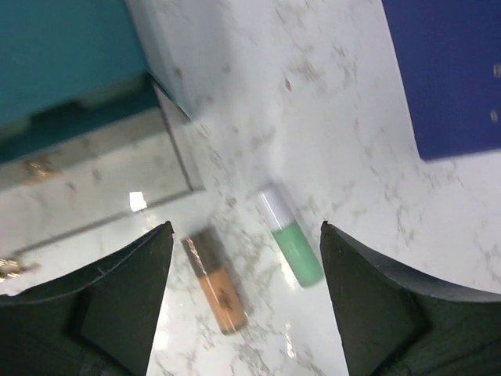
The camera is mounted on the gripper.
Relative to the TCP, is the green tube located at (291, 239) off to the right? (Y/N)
Y
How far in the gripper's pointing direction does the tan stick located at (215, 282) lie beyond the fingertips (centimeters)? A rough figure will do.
6 centimeters
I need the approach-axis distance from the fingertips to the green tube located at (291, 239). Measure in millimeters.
91 millimeters
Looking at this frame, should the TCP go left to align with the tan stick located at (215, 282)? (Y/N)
Y
